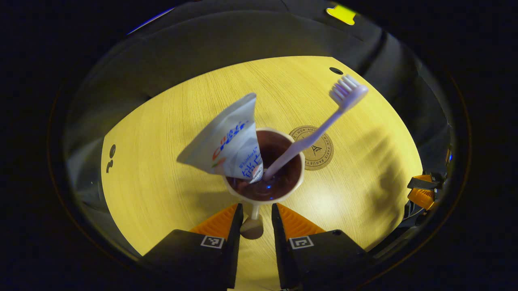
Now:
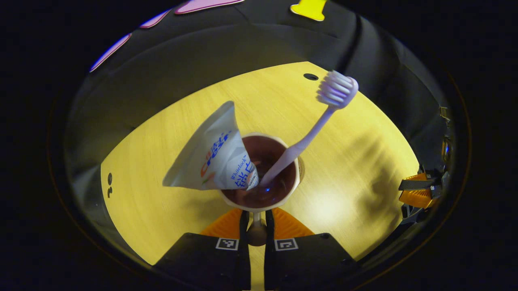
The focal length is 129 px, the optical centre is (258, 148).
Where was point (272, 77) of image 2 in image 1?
[300, 65]
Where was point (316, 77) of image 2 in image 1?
[341, 72]
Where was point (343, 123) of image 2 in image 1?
[362, 117]
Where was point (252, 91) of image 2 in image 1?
[282, 75]
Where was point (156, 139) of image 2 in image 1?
[175, 109]
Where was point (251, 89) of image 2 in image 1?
[280, 73]
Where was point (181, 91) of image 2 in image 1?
[209, 64]
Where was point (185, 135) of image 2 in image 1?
[210, 106]
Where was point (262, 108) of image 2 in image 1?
[291, 91]
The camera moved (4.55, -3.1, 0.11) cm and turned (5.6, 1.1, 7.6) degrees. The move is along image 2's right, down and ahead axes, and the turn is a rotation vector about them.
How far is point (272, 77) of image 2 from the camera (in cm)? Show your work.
Same point in image 1: (300, 65)
Lens distortion: too large to triangulate
Depth by eye: about 35.3 cm
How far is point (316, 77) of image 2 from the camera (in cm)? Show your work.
Same point in image 1: (341, 72)
Lens distortion: too large to triangulate
Depth by eye: about 35.5 cm
